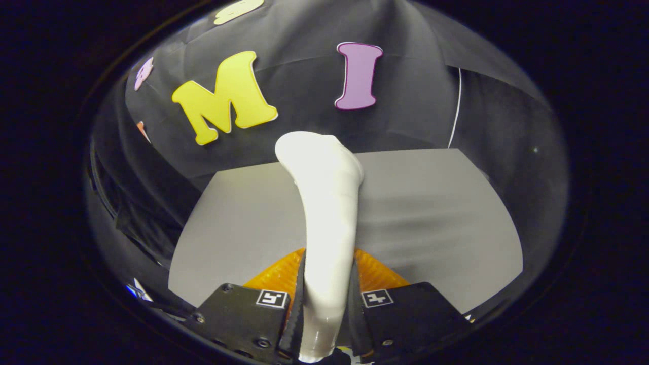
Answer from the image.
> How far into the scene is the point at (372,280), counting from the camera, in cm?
Approximately 8.4 cm.
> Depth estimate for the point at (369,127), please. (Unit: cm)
I'd estimate 52.3 cm.
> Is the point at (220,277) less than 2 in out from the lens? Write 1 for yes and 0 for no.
0
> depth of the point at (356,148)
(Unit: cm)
58.7 cm.
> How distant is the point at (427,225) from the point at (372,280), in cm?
Estimated: 10.7 cm.
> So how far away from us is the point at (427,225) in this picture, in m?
I'd say 0.151 m.
